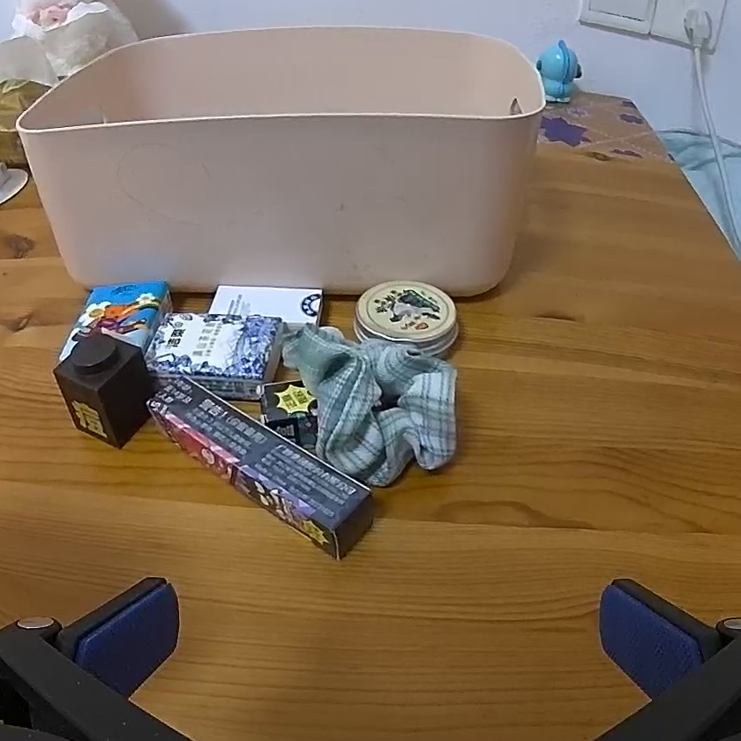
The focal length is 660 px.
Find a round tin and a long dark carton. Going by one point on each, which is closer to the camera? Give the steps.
Round tin: at (407, 316), depth ≈ 33.4 cm
Long dark carton: at (264, 466), depth ≈ 26.1 cm
Comparison: 26.1 < 33.4
Closer to the camera: long dark carton
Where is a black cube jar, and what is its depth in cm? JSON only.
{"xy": [102, 391], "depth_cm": 27.1}
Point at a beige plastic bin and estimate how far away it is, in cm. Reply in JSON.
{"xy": [281, 201], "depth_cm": 31.5}
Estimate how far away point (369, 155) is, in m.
0.29
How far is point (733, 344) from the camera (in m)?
0.37
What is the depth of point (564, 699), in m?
0.22
